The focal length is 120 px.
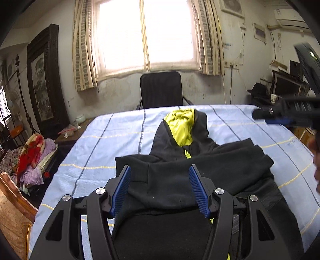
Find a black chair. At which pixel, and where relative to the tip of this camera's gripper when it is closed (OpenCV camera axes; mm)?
(161, 90), offset (6, -497, 1054)

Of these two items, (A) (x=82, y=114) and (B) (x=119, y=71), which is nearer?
(B) (x=119, y=71)

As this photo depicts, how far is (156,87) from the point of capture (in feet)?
3.844

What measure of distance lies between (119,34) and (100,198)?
4.643 ft

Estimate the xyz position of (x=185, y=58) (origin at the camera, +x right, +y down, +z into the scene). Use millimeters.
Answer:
(254, -802, 1080)

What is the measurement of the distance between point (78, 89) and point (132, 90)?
587 millimetres

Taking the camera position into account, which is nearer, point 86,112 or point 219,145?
point 219,145

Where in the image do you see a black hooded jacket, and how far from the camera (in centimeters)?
(210, 166), 25.3 centimeters

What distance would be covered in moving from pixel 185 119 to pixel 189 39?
1.144 metres

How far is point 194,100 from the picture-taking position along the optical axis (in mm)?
1314

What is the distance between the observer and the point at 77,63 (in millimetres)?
862

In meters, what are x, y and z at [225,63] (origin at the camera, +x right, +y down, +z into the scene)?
(0.733, -0.822, 1.073)

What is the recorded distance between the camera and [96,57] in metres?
1.008

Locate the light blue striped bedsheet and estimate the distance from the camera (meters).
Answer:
[112, 144], 0.380 meters

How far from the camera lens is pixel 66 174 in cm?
26.2

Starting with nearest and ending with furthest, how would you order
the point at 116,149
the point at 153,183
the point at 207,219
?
1. the point at 207,219
2. the point at 153,183
3. the point at 116,149

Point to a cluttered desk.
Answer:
(284, 88)

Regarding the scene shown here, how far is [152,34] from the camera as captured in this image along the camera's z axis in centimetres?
91.3

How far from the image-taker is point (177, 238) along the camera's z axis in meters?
0.139

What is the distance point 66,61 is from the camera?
0.926 m

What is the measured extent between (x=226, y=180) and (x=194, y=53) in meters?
1.275
